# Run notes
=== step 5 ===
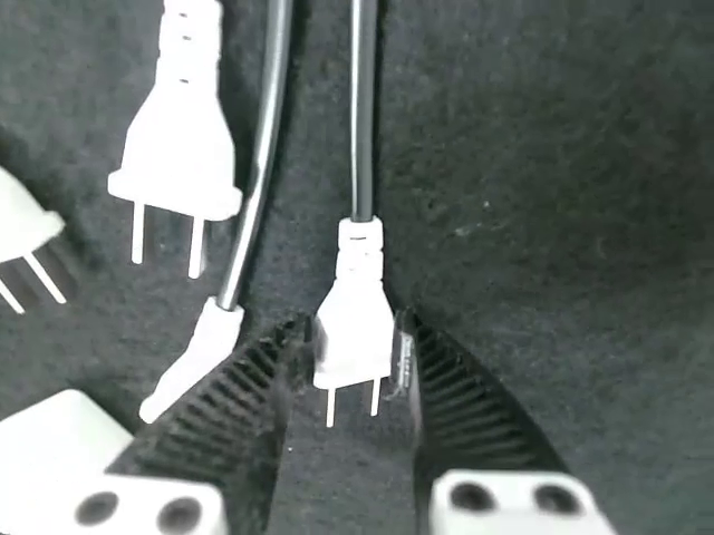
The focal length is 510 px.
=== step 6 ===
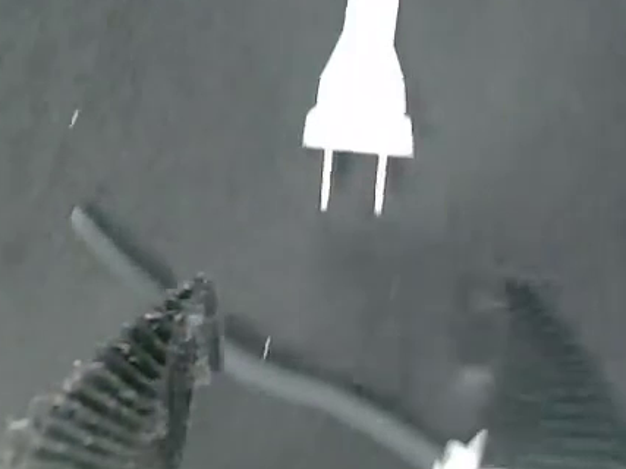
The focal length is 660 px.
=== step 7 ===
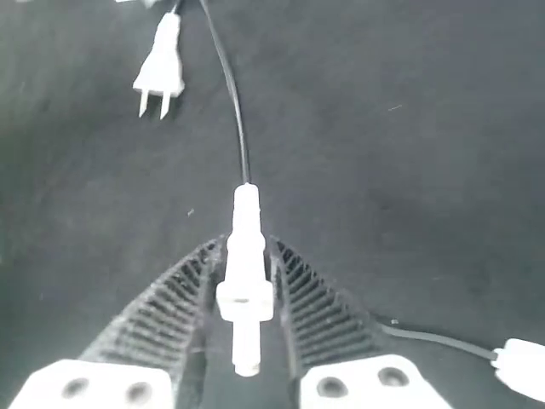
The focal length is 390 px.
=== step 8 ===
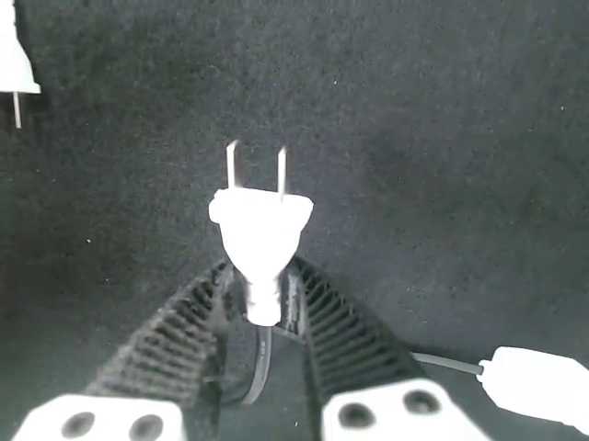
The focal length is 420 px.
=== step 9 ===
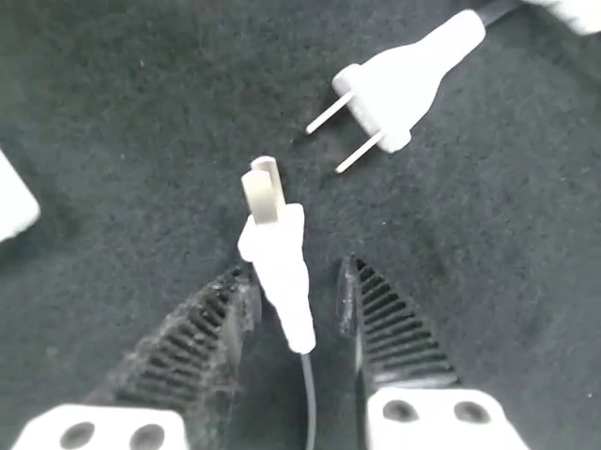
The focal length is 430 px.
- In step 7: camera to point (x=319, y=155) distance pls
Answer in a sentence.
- Its depth is about 22.9 centimeters.
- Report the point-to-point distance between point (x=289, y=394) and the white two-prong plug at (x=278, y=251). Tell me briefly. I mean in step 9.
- 5.0 centimeters
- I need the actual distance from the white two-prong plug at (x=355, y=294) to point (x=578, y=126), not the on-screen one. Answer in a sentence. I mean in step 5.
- I'd say 5.8 centimeters.
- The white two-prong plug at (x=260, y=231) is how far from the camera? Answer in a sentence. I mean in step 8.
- Its depth is about 10.7 centimeters.
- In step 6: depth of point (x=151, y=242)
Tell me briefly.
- Estimated at 16.7 centimeters.
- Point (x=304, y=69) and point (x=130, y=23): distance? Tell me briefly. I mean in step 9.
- 4.3 centimeters
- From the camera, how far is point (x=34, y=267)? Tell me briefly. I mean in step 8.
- 19.9 centimeters from the camera.
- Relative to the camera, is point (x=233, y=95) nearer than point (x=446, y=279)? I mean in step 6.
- yep
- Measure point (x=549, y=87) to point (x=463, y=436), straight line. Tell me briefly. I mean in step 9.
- Straight line: 10.3 centimeters.
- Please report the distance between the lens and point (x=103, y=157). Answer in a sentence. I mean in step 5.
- Its depth is about 10.6 centimeters.
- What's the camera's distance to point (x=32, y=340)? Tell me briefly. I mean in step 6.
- 17.4 centimeters, roughly.
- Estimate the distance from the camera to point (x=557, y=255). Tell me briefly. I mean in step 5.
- 11.4 centimeters, roughly.
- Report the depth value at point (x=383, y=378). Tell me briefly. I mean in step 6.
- 19.5 centimeters or so.
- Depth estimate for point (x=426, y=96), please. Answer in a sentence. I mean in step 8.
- I'd estimate 18.5 centimeters.
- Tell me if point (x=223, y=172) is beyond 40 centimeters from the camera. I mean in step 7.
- nope
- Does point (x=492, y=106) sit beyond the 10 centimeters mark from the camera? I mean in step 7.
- yep
